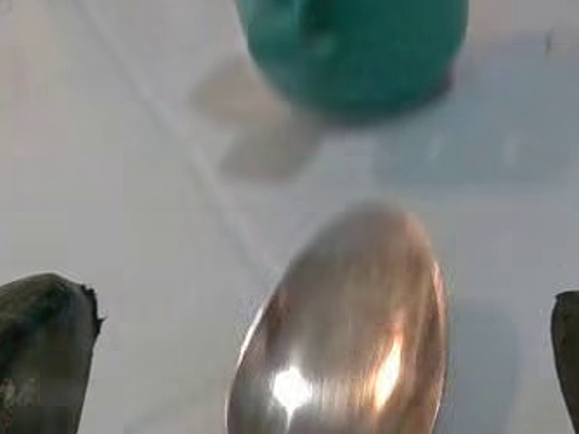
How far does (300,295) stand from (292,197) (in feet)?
0.229

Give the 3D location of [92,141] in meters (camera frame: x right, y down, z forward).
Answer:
(-0.070, -0.026, 0.252)

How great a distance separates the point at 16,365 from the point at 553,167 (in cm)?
15.1

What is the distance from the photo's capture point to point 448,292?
0.152m

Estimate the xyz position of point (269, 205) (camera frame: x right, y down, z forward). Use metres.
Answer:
(-0.005, -0.003, 0.195)

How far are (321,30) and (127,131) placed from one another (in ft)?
0.310

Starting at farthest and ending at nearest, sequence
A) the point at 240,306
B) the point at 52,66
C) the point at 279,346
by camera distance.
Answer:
the point at 52,66 → the point at 240,306 → the point at 279,346

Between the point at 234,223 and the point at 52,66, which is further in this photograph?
the point at 52,66

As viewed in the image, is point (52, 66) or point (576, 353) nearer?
point (576, 353)

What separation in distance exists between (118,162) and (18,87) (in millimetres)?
112

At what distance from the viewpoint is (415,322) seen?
12.0 centimetres

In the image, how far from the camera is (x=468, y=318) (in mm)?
145

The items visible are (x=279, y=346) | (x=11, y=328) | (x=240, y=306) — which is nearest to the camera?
(x=11, y=328)

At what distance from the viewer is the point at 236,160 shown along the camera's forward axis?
220mm

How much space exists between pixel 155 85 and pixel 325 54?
108 mm

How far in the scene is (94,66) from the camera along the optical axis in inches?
12.53

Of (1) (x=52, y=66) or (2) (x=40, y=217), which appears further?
(1) (x=52, y=66)

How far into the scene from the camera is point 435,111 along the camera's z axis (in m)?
0.220

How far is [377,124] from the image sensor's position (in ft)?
0.724

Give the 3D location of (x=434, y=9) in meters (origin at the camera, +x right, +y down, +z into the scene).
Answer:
(0.041, -0.058, 0.203)

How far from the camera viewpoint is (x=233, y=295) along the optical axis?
0.165 m

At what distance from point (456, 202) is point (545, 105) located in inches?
2.14

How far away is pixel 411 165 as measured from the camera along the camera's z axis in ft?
0.648
